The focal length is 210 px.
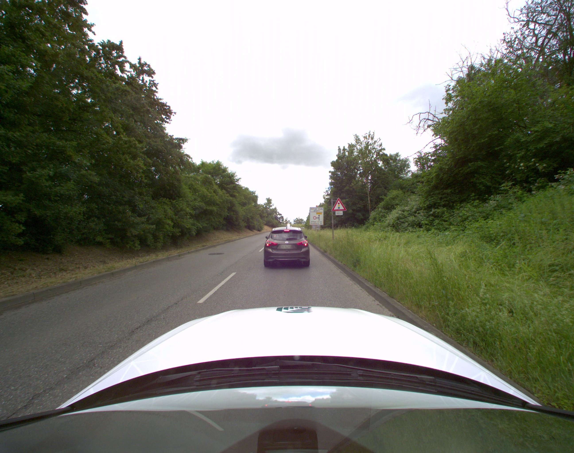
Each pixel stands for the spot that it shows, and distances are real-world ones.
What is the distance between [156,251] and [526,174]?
19.3 meters

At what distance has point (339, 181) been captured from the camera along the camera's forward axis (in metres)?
32.6

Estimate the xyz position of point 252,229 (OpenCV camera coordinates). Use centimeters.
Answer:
(-803, 80, 4476)

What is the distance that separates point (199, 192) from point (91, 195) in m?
7.71

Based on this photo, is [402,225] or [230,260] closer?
[230,260]

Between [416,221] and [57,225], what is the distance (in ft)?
61.5

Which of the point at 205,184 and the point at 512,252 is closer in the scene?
the point at 512,252

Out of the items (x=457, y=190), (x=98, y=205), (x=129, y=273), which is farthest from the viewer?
(x=457, y=190)

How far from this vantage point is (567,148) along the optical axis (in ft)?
30.6

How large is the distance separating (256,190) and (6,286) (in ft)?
121

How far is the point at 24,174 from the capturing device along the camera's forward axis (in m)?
6.19

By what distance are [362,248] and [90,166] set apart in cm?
893

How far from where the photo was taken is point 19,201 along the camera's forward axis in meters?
5.09

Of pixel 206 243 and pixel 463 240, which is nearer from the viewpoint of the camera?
pixel 463 240

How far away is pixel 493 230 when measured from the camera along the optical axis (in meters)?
6.83

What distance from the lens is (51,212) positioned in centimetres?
598

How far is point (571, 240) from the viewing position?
12.7 feet

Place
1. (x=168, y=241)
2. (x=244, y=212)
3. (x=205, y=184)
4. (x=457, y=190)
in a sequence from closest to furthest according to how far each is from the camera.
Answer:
(x=168, y=241) < (x=457, y=190) < (x=205, y=184) < (x=244, y=212)

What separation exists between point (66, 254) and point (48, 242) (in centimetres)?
62

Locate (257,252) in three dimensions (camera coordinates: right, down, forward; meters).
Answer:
(-2.02, 1.60, 12.99)

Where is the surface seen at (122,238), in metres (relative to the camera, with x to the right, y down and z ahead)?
(-7.94, 0.64, 10.13)

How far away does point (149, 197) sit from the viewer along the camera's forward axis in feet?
38.0

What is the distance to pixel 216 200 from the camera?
57.7ft
